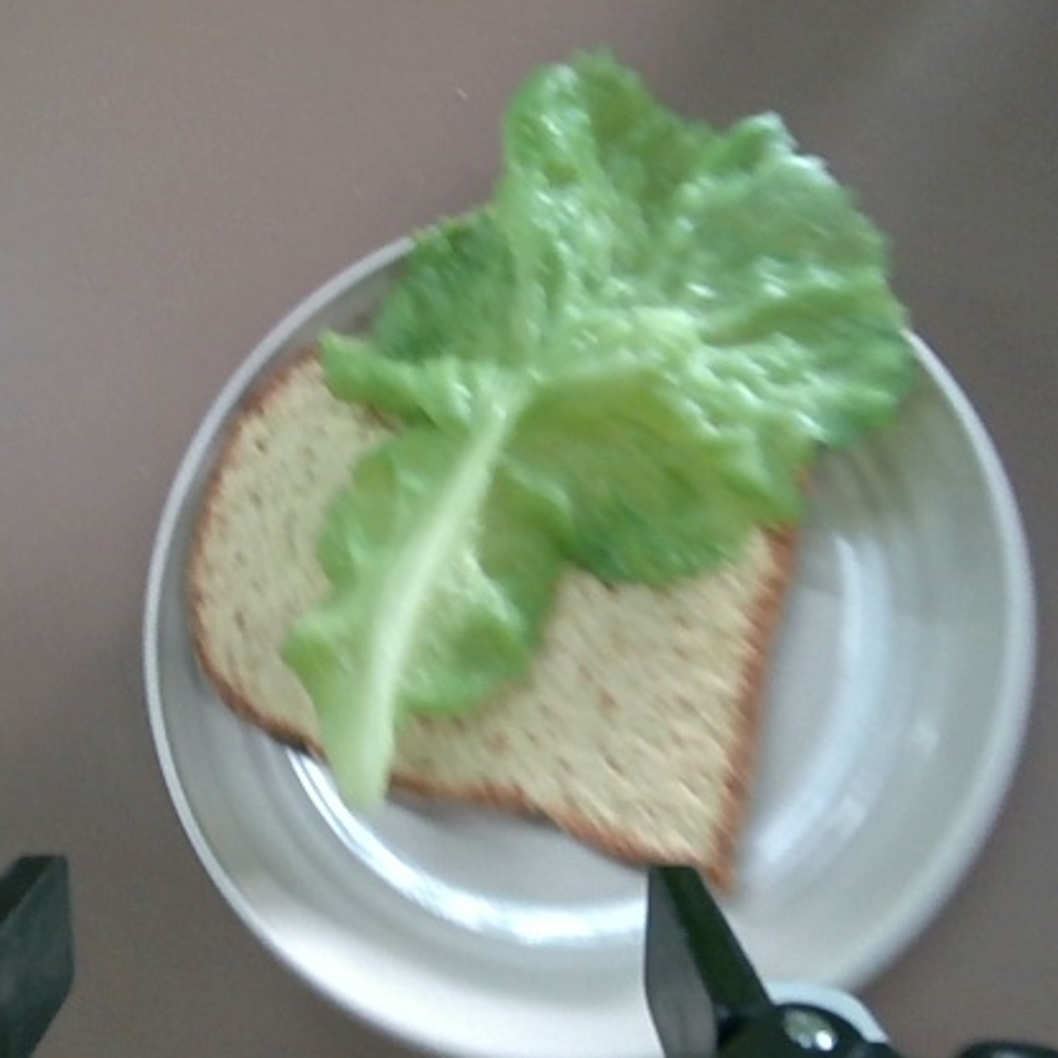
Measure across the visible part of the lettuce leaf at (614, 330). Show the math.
True size ≈ 13.3 cm
Endpoints: (326, 525), (832, 184)
Apparent size = √((832 - 326)² + (525 - 184)²) = 610 px
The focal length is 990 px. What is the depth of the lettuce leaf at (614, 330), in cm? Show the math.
Distance from the camera = focal length × true size / apparent size = 990 × 13.3 / 610 = 21.6 cm
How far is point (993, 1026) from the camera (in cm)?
19.7
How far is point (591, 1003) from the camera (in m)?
0.205
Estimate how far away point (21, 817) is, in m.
0.274
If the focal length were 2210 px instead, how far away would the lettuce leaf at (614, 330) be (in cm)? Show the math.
Distance from the camera = focal length × true size / apparent size = 2210 × 13.3 / 610 = 48.2 cm
